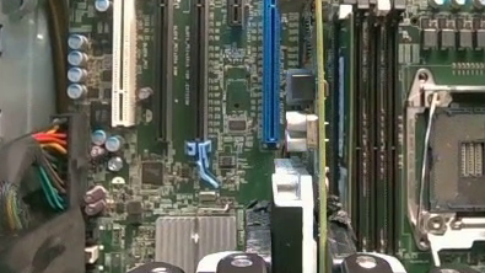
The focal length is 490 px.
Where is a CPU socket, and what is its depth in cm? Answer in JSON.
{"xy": [475, 161], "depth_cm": 27.7}
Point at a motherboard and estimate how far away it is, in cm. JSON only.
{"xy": [213, 81], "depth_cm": 27.5}
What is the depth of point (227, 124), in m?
0.275
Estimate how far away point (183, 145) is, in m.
0.273
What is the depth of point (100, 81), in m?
0.273
